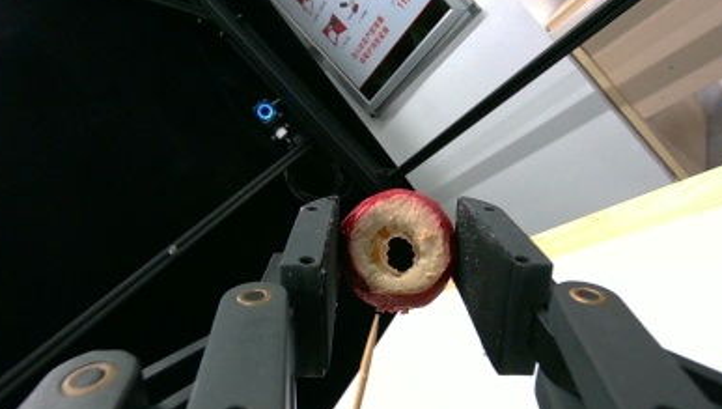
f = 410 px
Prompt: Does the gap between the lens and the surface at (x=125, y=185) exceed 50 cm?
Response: Yes.

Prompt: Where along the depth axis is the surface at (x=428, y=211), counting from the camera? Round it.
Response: 10 cm.

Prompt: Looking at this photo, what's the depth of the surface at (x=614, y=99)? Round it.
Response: 130 cm.

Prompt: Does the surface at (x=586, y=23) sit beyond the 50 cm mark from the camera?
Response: Yes.

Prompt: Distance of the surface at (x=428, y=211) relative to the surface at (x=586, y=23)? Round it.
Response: 107 cm.

